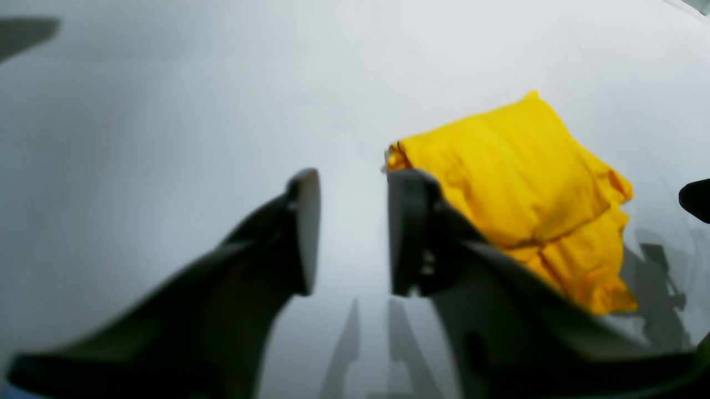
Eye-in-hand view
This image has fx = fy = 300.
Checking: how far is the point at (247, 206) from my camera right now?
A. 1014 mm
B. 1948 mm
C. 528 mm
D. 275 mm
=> D
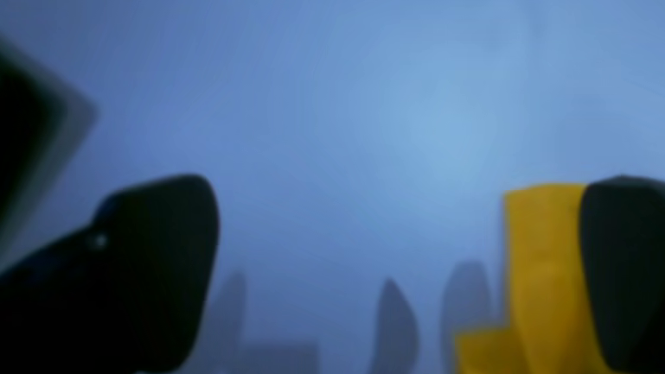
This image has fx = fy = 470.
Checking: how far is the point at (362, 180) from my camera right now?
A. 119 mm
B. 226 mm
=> B
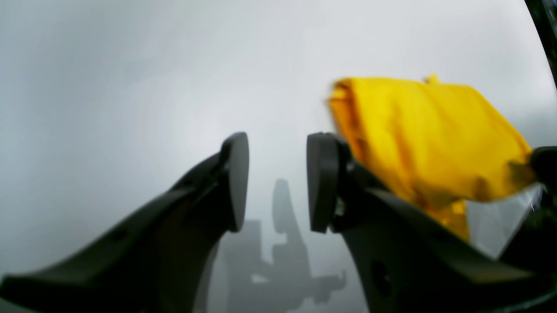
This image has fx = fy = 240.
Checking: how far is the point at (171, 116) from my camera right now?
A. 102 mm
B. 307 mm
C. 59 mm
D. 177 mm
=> D
